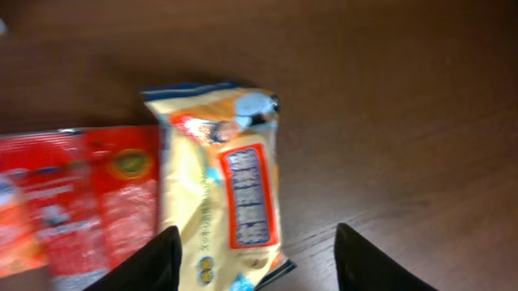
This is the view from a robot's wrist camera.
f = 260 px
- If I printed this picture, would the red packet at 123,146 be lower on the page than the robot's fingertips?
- No.
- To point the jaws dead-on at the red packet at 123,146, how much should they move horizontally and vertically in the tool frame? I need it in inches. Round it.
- 4 inches to the left, 1 inch down.
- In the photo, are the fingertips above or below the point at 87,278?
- In the photo, the fingertips are above the point at 87,278.
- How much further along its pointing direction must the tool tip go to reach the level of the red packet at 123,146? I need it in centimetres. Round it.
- 12 centimetres.
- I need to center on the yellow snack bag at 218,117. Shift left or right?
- Left.
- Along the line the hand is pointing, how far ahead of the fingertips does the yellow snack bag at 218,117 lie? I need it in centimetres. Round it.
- 13 centimetres.
